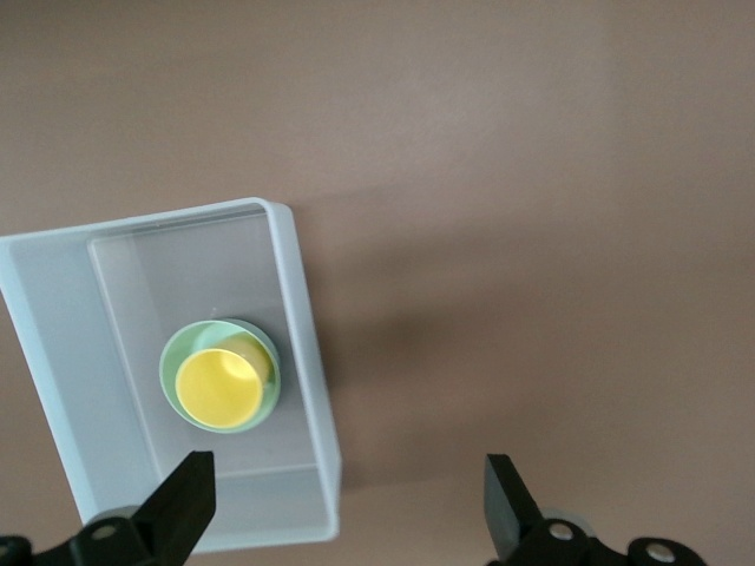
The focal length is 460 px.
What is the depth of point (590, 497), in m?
0.529
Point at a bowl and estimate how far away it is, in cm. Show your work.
Location: (218, 333)
Edges: (159, 376), (280, 376)
Apparent size = 280 - 159 = 121 px
Actual size ≈ 11.8 cm
Distance = focal length · actual size / apparent size = 460 · 11.8 / 121 = 44.9 cm
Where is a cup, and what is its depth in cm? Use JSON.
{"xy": [218, 388], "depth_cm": 42.9}
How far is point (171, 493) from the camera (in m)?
0.121
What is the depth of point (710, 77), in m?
0.412
